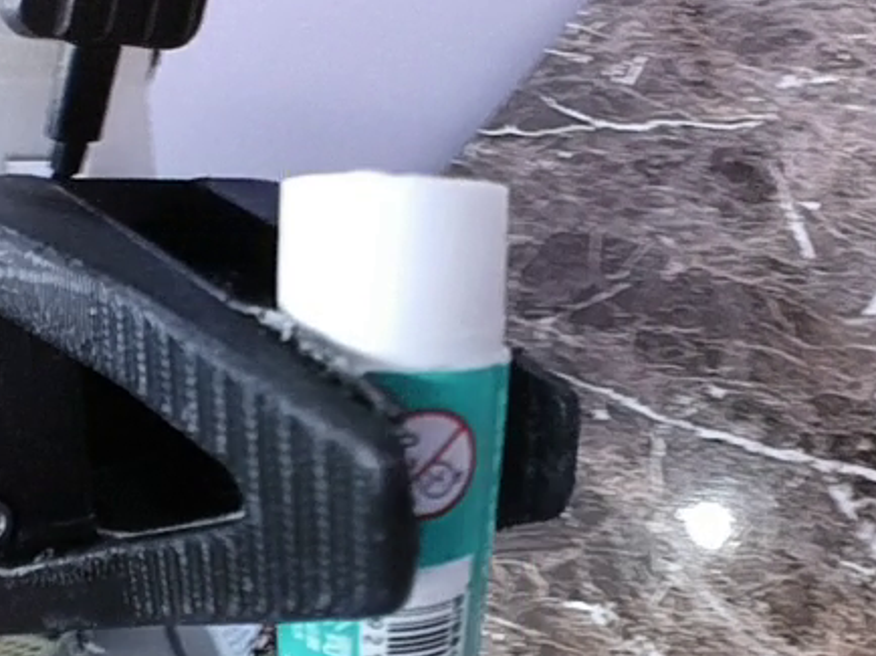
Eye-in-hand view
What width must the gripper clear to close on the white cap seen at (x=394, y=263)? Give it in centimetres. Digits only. 2.1
